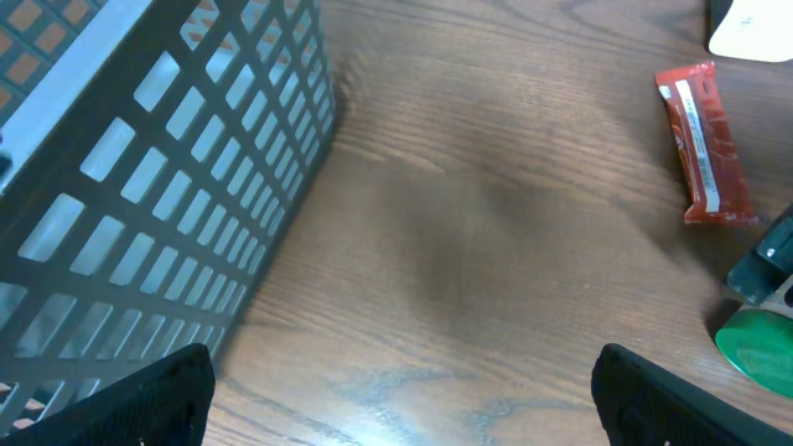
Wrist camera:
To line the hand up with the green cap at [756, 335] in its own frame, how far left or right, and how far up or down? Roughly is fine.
26 cm to the right, 13 cm down.

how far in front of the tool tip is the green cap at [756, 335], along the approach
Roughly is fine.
15 cm.

